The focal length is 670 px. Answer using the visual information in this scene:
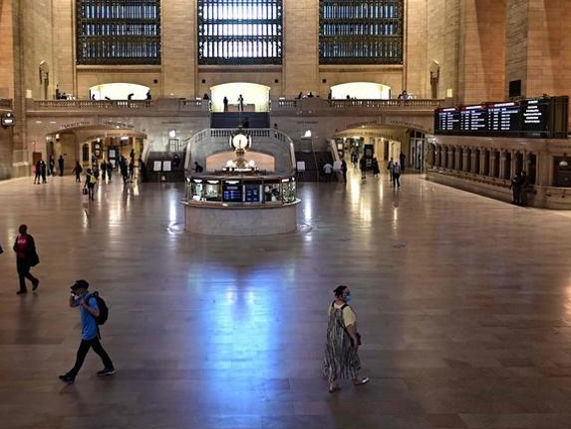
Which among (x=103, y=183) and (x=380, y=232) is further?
(x=103, y=183)

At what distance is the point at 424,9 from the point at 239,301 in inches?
1638

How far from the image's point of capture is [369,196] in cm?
2717

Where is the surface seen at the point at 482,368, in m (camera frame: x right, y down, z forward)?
(2.27, 1.77, 8.09)

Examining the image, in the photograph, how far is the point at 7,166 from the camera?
35872 millimetres

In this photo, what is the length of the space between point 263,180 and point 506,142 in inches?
539

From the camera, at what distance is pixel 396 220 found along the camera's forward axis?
66.3 ft

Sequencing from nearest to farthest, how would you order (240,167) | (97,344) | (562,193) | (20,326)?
1. (97,344)
2. (20,326)
3. (240,167)
4. (562,193)

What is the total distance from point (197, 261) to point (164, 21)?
3730 cm

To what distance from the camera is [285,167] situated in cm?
3366

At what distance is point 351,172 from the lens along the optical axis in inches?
1652

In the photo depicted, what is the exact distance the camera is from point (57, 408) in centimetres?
673

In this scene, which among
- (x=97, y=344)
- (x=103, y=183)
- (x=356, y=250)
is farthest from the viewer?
(x=103, y=183)

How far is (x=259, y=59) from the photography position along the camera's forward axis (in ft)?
164

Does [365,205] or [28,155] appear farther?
[28,155]

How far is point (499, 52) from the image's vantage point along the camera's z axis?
38.0 metres

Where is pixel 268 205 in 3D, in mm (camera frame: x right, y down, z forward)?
(-444, -253, 17118)

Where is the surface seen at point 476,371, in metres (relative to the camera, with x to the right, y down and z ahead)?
(2.17, 1.78, 7.99)

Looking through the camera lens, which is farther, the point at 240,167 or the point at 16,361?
the point at 240,167

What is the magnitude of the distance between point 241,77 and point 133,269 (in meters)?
37.9

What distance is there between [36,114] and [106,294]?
98.6ft

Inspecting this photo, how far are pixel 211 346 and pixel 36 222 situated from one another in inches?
489

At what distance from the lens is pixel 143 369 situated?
7.85 m
